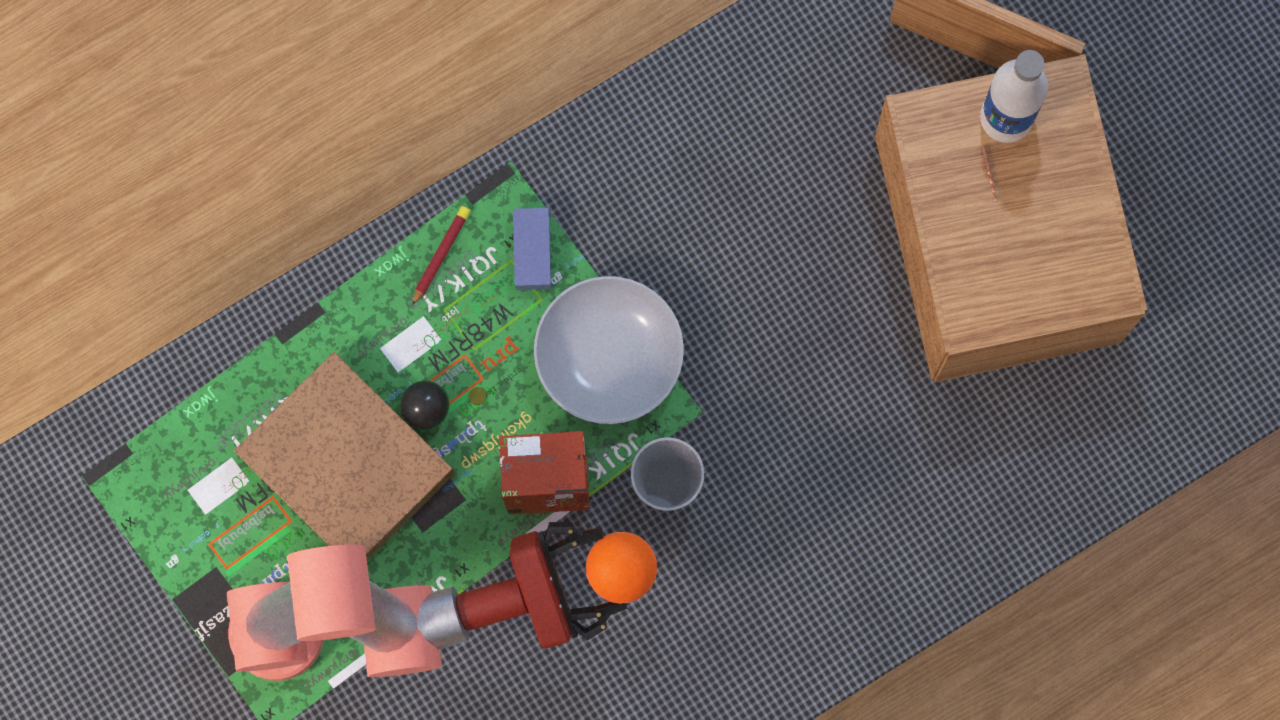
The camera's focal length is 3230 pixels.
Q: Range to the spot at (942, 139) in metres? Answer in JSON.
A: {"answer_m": 3.62}
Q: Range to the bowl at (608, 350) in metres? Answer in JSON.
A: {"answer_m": 3.77}
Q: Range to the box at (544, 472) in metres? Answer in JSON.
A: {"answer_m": 3.59}
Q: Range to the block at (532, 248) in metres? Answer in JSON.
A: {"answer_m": 3.77}
